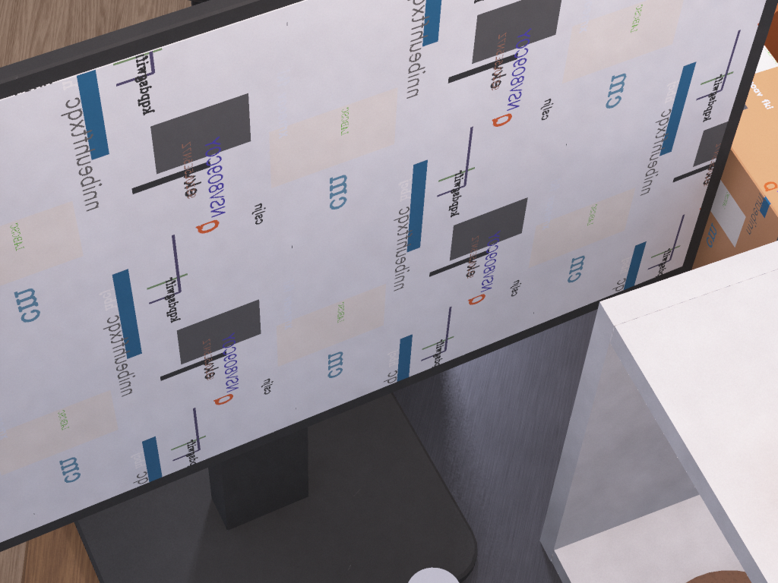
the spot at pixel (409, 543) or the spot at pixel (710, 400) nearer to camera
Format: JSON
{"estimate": "spot at pixel (710, 400)"}
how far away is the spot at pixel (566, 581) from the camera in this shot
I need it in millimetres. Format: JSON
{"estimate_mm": 1001}
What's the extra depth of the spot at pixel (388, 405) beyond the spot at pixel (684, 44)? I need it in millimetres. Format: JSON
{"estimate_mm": 260}
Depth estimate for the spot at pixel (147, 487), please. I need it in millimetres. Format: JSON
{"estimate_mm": 902}
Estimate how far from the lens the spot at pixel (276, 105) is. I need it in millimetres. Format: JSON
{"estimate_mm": 697}
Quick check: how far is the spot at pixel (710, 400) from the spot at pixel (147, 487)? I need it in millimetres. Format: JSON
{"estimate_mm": 317}
